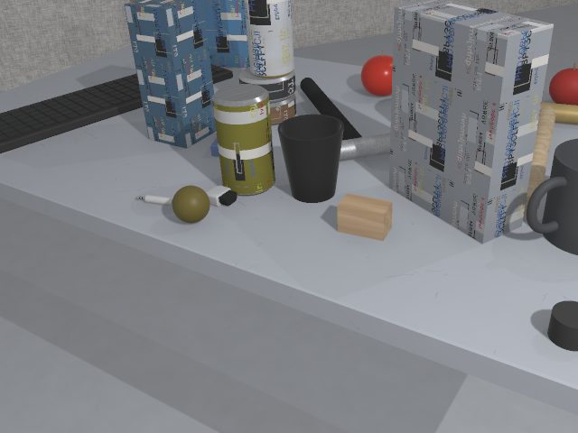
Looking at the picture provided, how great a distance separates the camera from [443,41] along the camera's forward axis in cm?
61.0

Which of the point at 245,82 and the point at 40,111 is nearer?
the point at 245,82

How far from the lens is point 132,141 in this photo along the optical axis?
3.061 ft

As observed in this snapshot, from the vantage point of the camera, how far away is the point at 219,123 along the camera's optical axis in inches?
28.64

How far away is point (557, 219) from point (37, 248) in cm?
171.5

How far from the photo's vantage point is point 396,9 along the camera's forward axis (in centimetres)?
65.3

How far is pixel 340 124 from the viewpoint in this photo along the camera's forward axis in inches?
28.75

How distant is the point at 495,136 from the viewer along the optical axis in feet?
1.938

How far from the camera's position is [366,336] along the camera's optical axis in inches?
60.93

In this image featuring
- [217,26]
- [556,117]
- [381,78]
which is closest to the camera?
[556,117]

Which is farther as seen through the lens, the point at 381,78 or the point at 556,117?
the point at 381,78

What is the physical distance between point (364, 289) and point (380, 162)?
0.885ft

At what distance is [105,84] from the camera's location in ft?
3.646

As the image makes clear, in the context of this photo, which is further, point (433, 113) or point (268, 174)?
point (268, 174)

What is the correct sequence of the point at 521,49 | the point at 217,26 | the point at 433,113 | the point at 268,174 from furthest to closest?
the point at 217,26
the point at 268,174
the point at 433,113
the point at 521,49

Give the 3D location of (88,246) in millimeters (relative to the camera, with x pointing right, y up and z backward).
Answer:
(-624, -94, -1970)

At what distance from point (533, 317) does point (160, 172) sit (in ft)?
1.644

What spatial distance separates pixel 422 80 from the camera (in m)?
0.654

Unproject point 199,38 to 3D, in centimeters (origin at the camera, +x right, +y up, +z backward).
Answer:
(-12.3, 24.4, -86.4)

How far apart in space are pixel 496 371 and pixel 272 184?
0.362 m

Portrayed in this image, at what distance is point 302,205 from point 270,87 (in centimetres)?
25.5

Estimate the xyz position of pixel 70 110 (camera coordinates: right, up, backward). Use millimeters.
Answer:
(-349, 170, -1009)

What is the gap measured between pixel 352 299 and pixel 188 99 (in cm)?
42.3
